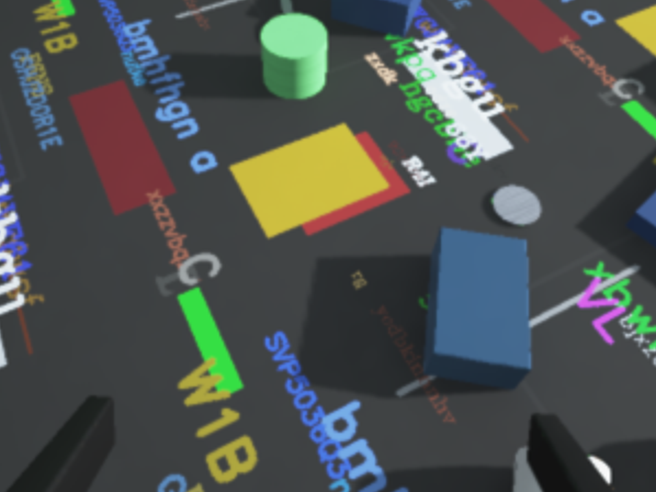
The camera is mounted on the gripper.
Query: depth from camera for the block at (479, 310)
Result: 21.1 centimetres
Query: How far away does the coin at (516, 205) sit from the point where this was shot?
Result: 25.6 centimetres
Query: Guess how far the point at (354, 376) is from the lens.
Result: 21.9 centimetres
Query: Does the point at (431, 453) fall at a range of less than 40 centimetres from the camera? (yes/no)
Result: yes
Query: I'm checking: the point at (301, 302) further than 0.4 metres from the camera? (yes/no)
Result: no
